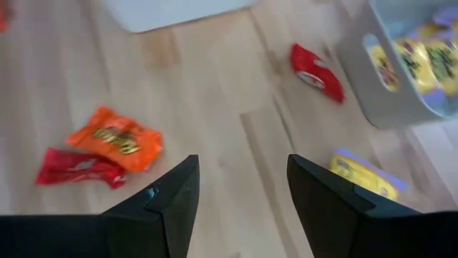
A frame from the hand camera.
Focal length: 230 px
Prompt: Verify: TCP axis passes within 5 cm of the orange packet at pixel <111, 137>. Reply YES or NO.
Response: NO

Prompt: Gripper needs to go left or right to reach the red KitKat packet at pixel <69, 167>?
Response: left

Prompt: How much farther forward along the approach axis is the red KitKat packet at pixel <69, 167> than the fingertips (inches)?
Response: 4 in

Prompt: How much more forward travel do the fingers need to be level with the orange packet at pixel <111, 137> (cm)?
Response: 12 cm

